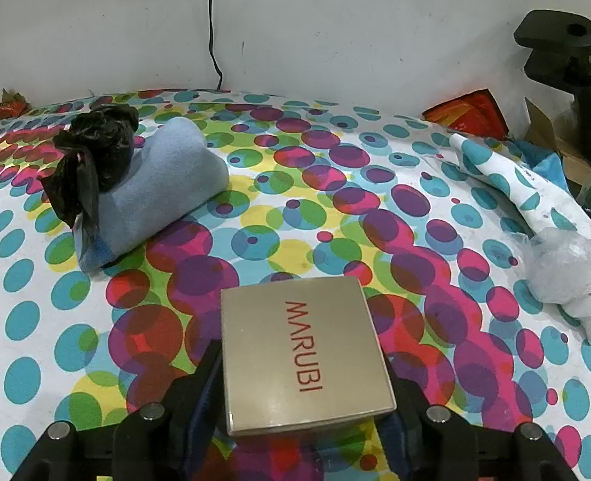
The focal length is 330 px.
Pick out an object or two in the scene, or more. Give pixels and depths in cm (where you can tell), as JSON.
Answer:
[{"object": "flat silver MARUBI box", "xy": [300, 353], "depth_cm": 8.4}, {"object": "black clamp", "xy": [562, 53]}, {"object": "blue sock roll", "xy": [162, 192], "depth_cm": 15.2}, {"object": "black bag", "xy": [97, 149], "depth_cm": 12.8}, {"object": "clear plastic bag", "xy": [573, 272]}]

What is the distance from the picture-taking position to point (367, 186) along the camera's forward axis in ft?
0.68

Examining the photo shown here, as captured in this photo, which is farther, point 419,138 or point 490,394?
point 419,138

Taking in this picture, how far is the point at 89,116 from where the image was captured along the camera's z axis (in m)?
0.13

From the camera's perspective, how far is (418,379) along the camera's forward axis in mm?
121

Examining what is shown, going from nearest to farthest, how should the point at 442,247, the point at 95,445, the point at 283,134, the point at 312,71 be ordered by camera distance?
the point at 95,445 → the point at 442,247 → the point at 283,134 → the point at 312,71

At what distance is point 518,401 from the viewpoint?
0.11 meters

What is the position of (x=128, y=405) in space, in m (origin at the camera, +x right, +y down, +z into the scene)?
(-0.066, 0.063, 0.105)

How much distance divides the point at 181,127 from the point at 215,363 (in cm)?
12.2

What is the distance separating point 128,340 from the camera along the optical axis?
0.12 metres

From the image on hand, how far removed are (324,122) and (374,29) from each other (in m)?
0.10

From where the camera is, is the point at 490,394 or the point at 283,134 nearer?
the point at 490,394

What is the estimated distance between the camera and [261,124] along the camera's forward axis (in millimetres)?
256

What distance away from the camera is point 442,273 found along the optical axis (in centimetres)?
16.2

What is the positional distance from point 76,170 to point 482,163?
0.824 ft

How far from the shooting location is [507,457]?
0.06m

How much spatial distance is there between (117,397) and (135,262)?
71 mm

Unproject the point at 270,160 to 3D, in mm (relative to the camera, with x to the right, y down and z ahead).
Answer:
(-17, -55, 220)
